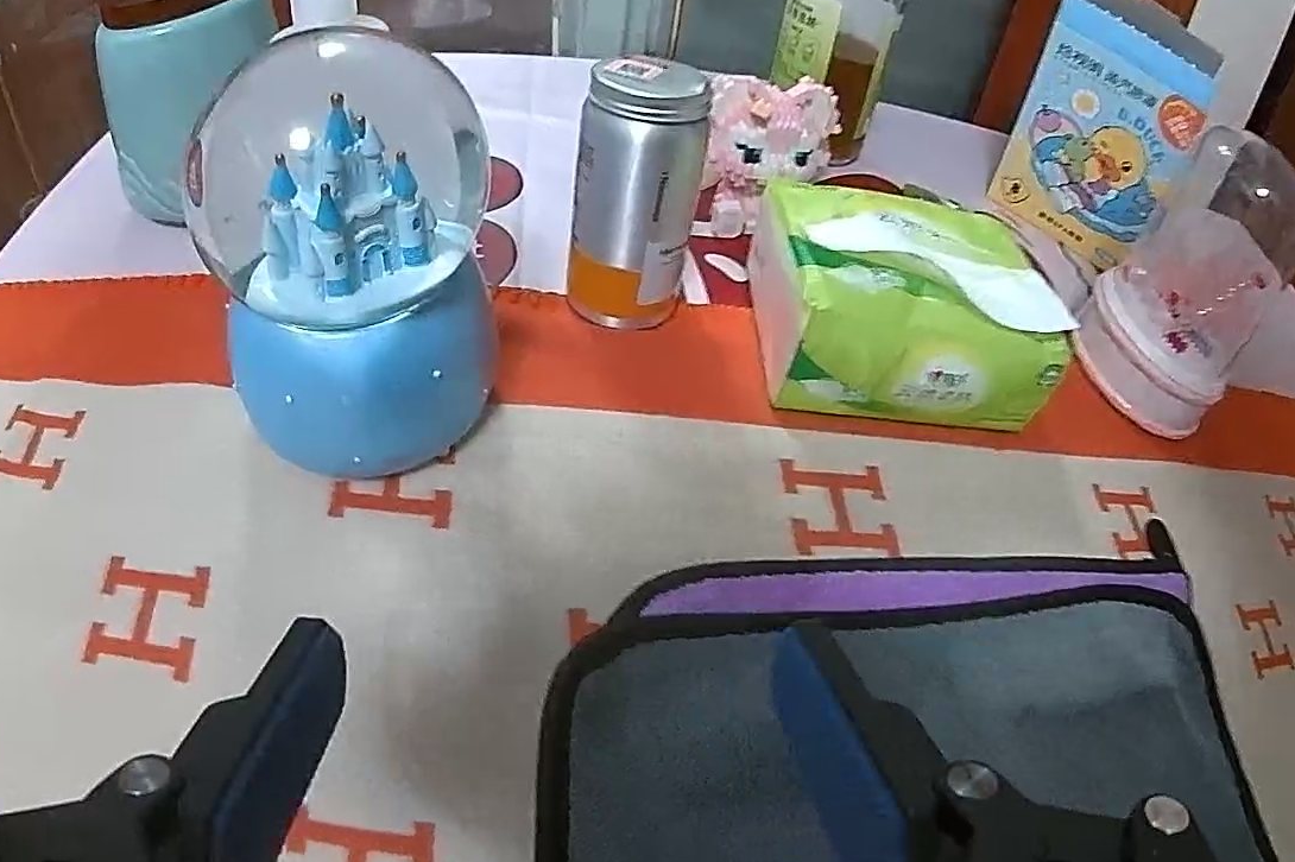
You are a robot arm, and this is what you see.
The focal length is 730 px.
> Between the green tissue pack at <901, 317> and the blue castle snow globe at <348, 305>, what's closest to the camera?
the blue castle snow globe
> Please tell me the depth of the metal can at <639, 192> as seen from the camera.
about 27.8 cm
> Quick check: width of the metal can at <639, 192>?
about 5.2 cm
> Which would the camera see as farther away: the grey towel at <1055, 709> or the duck box at <1109, 139>?
the duck box
